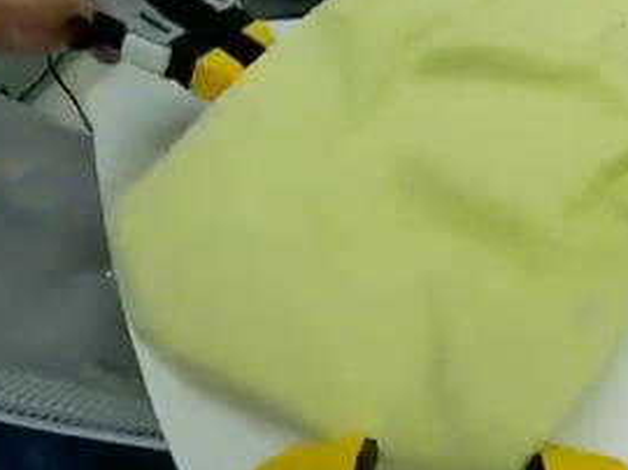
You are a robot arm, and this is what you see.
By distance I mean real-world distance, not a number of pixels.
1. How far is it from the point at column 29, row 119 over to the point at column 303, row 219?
Roughly 41.5 centimeters
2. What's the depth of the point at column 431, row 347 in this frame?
Roughly 13.4 centimeters
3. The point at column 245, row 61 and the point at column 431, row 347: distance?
Roughly 22.6 centimeters
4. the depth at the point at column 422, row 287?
Roughly 15.1 centimeters
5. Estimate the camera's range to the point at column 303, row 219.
Roughly 19.8 centimeters
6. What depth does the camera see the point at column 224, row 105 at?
Roughly 26.4 centimeters
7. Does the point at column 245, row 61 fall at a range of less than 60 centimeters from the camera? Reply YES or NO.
YES
